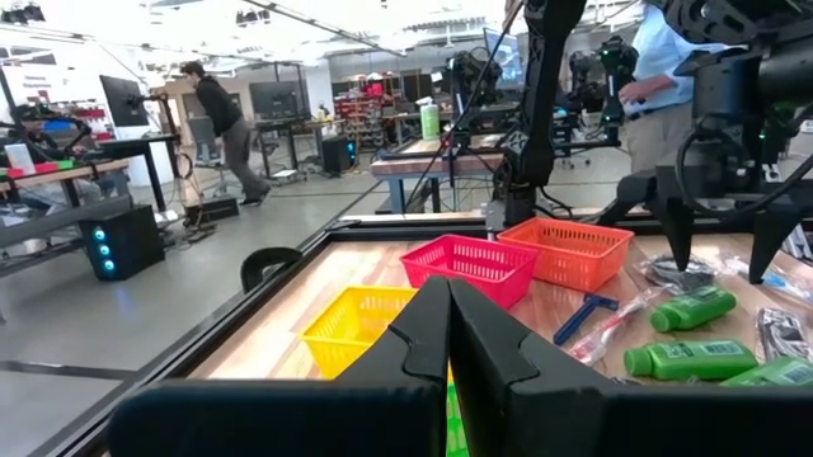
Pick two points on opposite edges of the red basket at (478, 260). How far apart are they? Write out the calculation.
Real size ≈ 16.5 cm
Opposite edges: (404, 256), (530, 281)
Apparent size = √((530 − 404)² + (281 − 256)²) = 128 px
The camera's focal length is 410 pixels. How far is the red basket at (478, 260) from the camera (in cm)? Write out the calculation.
Distance = focal length × real size / apparent size = 410 × 16.5 / 128 = 52.9 cm
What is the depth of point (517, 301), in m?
0.513
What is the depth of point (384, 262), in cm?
68.2
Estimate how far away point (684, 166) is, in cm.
35.5
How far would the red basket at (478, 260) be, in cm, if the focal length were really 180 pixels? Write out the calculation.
Distance = focal length × real size / apparent size = 180 × 16.5 / 128 = 23.2 cm
